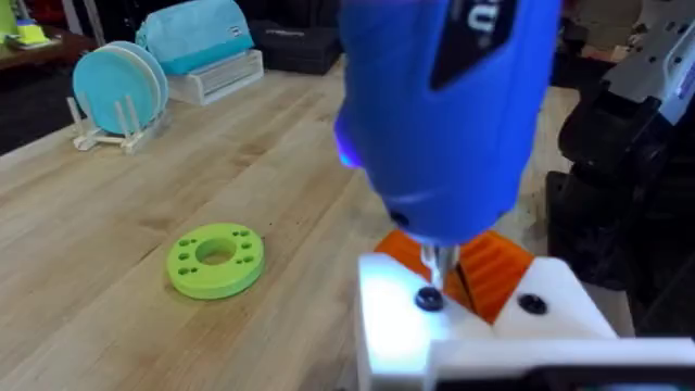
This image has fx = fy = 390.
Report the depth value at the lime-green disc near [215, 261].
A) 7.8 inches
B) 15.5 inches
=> B) 15.5 inches
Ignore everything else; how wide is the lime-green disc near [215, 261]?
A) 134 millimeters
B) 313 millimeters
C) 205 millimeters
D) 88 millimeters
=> D) 88 millimeters
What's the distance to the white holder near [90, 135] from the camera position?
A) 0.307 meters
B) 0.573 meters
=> B) 0.573 meters
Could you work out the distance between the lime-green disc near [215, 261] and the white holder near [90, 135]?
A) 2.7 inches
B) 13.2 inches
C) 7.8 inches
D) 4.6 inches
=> B) 13.2 inches
